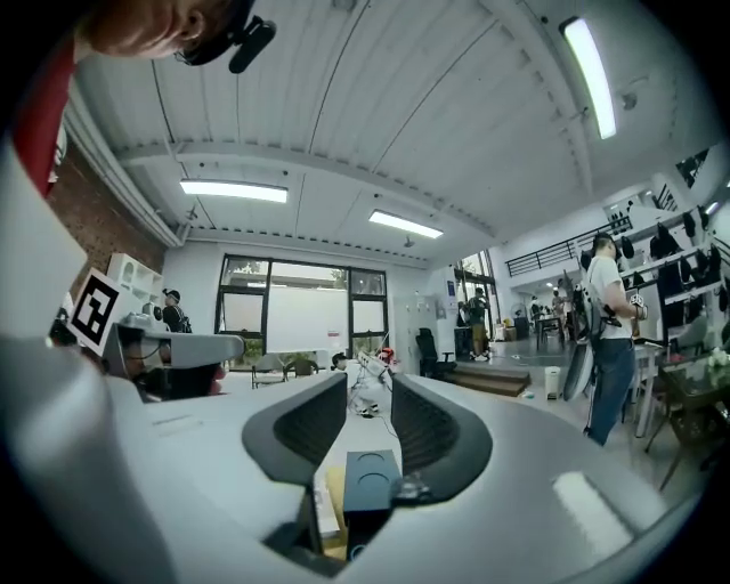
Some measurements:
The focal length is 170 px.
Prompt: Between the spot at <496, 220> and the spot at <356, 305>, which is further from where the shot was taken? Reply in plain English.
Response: The spot at <356, 305> is farther.

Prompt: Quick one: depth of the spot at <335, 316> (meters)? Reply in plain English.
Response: The spot at <335, 316> sits about 3.45 m away.

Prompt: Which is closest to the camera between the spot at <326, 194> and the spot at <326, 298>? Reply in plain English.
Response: The spot at <326, 194> is closest.

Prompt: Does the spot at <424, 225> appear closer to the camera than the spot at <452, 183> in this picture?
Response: no

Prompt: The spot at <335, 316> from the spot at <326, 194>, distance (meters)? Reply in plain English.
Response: Close to 2.29 m.

